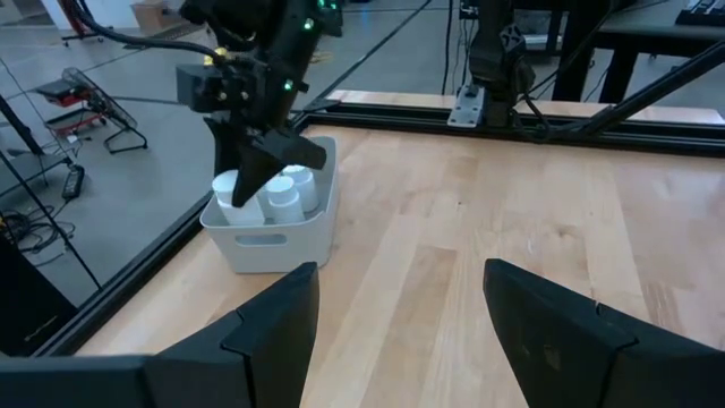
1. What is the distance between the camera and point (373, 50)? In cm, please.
364.2 cm
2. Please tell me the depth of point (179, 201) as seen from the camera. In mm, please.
2144 mm
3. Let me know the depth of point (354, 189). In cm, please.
55.6 cm
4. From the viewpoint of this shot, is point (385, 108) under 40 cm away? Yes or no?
No
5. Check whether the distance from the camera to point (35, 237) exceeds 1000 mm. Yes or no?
Yes
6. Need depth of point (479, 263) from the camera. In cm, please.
42.0 cm
